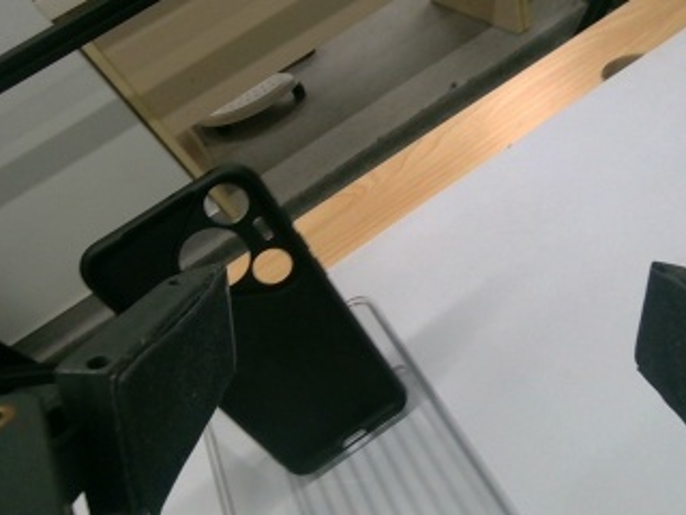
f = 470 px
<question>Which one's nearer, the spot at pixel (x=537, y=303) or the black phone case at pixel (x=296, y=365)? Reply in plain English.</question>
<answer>The black phone case at pixel (x=296, y=365).</answer>
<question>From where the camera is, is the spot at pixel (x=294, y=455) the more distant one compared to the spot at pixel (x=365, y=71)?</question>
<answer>Nope.</answer>
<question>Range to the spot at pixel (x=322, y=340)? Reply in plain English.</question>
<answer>Roughly 23.3 cm.</answer>
